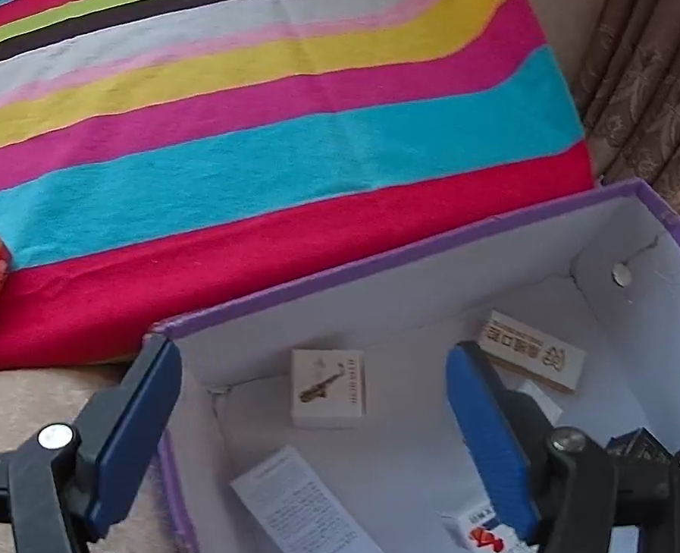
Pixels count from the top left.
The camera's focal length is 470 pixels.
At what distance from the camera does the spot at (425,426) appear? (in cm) It's roughly 27.9 centimetres from the lens.
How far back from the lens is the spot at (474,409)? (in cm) About 9.8 centimetres.
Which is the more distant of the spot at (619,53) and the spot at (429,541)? That would be the spot at (619,53).
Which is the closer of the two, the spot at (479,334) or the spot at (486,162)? Going with the spot at (486,162).
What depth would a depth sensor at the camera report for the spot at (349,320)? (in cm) Roughly 25.3 centimetres.
